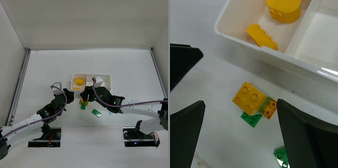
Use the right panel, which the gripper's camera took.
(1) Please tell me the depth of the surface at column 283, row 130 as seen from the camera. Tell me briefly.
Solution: I'd estimate 5.1 inches.
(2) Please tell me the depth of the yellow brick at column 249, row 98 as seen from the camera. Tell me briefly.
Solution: I'd estimate 6.7 inches.
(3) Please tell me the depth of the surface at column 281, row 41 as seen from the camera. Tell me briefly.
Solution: I'd estimate 10.1 inches.
